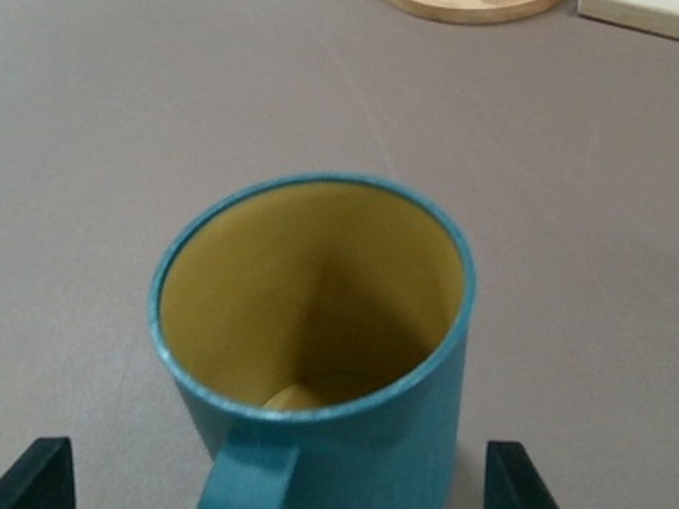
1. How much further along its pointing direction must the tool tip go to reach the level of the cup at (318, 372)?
0.101 meters
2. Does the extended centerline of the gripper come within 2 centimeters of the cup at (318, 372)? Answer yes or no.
Yes
